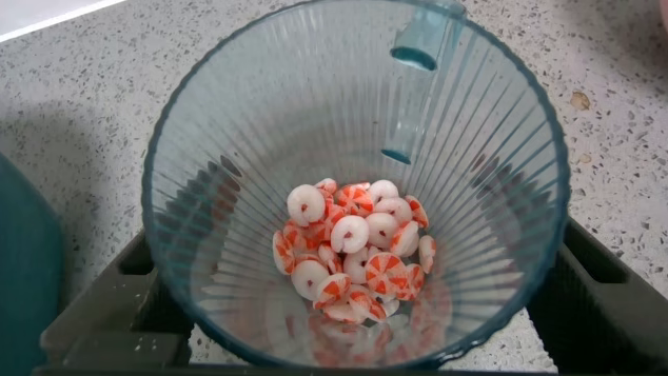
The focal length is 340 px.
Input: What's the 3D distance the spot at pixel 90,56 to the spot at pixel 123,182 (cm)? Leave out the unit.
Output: 10.5
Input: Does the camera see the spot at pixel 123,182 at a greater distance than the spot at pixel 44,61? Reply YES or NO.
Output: NO
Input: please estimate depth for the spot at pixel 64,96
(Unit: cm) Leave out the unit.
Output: 22.3
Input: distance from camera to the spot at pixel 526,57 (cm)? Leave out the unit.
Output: 19.3
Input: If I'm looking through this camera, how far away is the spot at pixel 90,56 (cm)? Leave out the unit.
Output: 22.8
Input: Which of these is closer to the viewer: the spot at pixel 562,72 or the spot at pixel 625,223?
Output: spot at pixel 625,223
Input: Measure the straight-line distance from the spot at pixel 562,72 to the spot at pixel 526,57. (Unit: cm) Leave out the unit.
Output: 2.0
